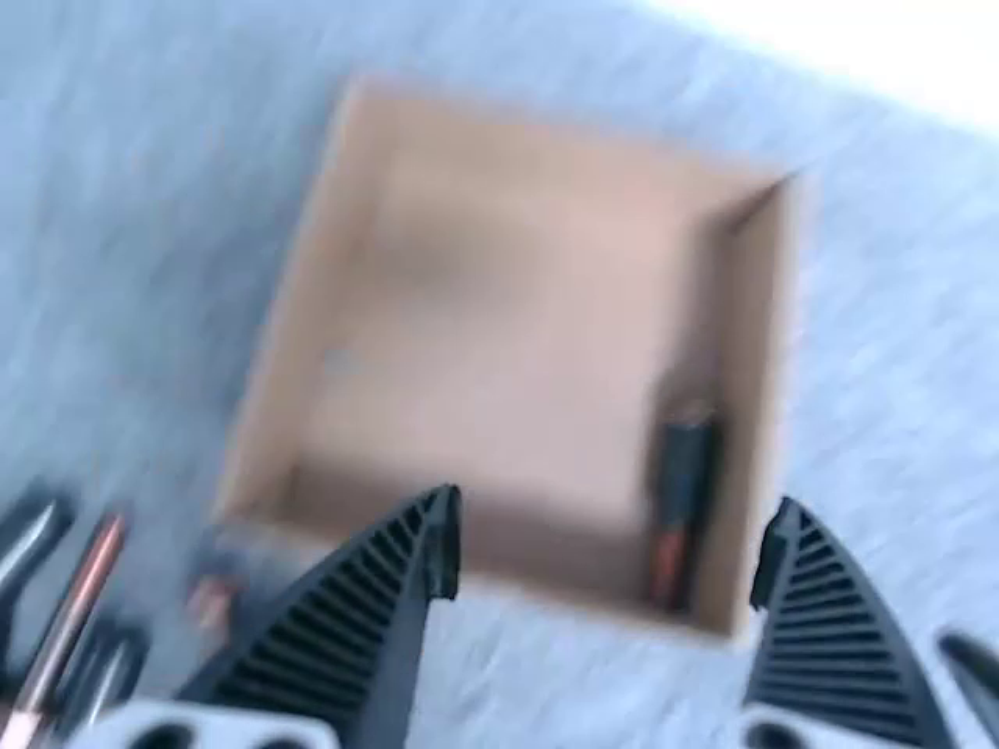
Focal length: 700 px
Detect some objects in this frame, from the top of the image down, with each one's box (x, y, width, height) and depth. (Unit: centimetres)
- cardboard box: [220, 83, 573, 552], 25.8 cm
- black and orange marker: [649, 399, 71, 214], 23.3 cm

